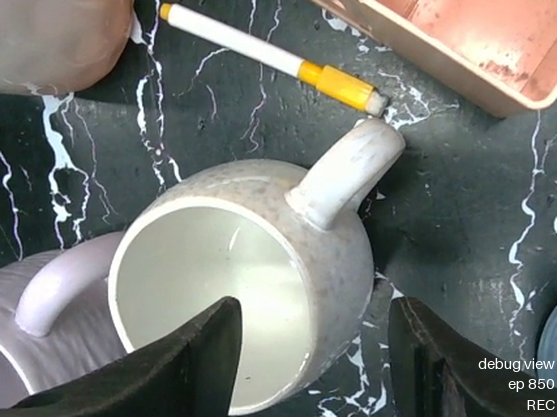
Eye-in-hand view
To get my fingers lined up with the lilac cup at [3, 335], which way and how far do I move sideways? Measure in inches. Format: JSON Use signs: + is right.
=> {"right_in": -5}
